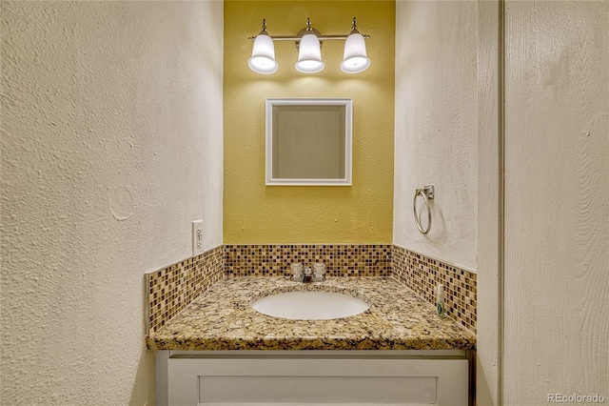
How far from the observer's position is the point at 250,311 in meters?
0.92

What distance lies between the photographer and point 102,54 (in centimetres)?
57

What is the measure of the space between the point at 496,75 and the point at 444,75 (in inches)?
11.7

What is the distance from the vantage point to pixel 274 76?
55.9 inches

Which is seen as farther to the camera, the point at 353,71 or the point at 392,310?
the point at 353,71

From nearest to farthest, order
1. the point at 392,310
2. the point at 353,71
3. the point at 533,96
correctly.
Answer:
the point at 533,96, the point at 392,310, the point at 353,71

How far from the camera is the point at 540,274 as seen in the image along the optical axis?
1.77 feet

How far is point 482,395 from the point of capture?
0.70 m

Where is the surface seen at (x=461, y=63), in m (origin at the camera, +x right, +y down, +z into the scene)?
(0.46, -0.41, 0.83)

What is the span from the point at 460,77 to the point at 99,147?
3.09 feet

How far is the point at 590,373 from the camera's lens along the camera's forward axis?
1.47 ft

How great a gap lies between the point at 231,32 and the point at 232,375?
4.84 feet

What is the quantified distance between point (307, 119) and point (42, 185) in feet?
3.70

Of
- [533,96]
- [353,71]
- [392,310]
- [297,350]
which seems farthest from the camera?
[353,71]

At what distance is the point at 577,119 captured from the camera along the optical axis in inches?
18.6

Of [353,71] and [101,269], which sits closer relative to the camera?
[101,269]

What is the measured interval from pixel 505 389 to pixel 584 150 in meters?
0.52

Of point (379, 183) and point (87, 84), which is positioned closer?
point (87, 84)

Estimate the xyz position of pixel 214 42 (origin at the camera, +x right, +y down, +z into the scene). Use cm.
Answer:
(-41, -73, 130)

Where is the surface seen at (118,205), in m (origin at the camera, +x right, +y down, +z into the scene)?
(-0.40, 0.01, 0.62)

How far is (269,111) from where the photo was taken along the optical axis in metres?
1.41

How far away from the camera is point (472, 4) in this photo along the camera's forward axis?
0.79 m

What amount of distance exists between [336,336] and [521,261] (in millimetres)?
454
